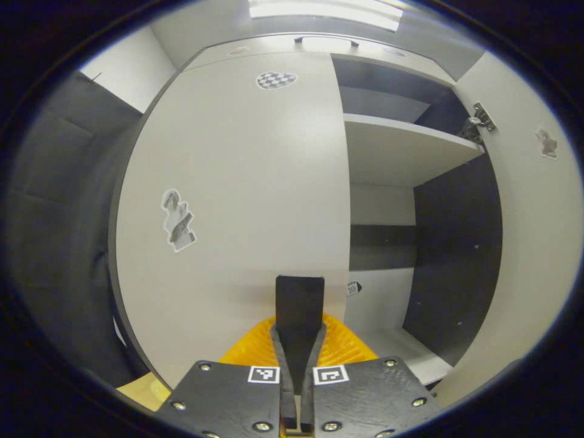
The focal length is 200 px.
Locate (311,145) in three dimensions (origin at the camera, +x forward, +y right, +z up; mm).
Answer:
(172, 19, 79)

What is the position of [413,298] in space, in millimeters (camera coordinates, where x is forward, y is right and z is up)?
(385, 307, -227)

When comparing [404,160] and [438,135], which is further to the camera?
[404,160]

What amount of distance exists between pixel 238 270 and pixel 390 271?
40.0cm

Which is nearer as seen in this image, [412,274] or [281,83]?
[281,83]

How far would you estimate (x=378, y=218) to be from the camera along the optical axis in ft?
1.410

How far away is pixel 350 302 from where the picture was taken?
41.2 cm

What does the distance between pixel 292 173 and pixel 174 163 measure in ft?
0.426

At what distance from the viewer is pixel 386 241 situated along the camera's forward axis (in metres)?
0.425

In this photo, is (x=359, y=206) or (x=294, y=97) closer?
(x=294, y=97)

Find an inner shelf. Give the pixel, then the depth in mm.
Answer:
[399, 149], 234 mm

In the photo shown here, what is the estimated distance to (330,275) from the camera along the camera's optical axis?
15.2cm

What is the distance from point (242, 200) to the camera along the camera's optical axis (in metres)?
0.166

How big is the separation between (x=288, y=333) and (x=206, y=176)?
0.167m

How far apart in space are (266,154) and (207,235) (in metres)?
0.099

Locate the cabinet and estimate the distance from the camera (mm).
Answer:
(232,187), 168 mm

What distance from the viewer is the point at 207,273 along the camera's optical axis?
0.157 m

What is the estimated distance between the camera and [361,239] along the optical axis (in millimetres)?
425

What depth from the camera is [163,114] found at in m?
0.188
